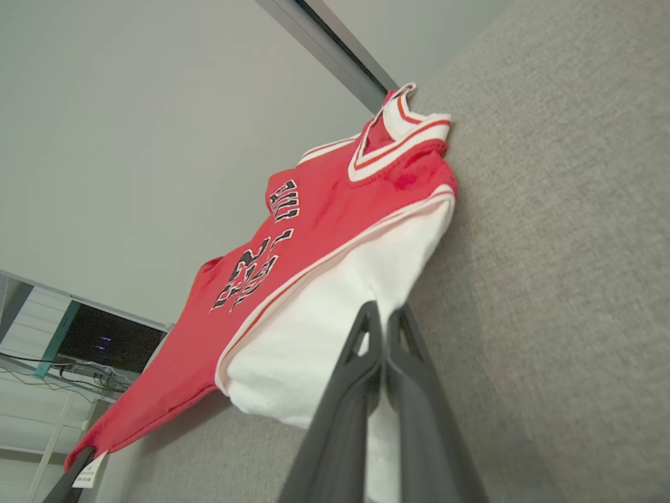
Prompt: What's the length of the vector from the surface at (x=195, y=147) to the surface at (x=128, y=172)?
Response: roughly 6.5 inches

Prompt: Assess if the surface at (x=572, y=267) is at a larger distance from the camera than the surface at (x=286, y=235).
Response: no

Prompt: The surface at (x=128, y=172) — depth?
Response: roughly 30.0 inches

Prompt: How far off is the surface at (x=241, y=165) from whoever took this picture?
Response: roughly 28.9 inches

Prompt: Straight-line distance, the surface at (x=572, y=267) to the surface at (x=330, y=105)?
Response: roughly 23.5 inches

